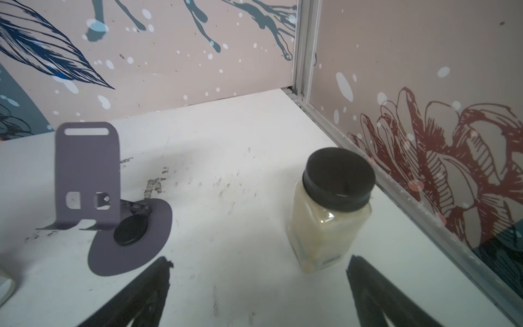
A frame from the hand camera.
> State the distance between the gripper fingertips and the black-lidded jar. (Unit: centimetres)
4.8 centimetres in a straight line.
